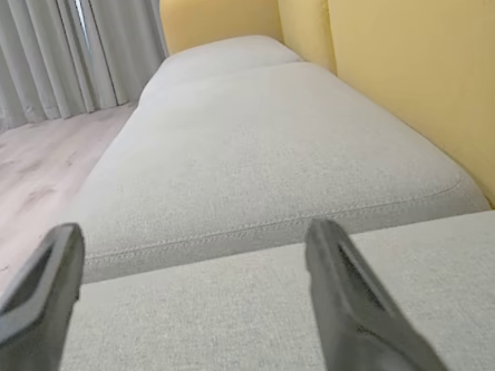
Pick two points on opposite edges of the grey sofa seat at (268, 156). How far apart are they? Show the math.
Real size: about 49.6 cm
Opposite edges: (79, 191), (412, 131)
Size in pixels = sqrt((412 - 79)^2 + (191 - 131)^2) = 338 px
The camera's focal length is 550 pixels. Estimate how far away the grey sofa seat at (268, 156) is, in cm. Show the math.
Distance = focal length * real size / size in pixels = 550 * 49.6 / 338 = 80.7 cm
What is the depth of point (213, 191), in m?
0.694
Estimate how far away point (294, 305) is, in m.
0.375
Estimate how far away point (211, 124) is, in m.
0.984
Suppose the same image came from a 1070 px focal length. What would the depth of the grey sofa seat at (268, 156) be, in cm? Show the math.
Distance = focal length * real size / size in pixels = 1070 * 49.6 / 338 = 157.0 cm
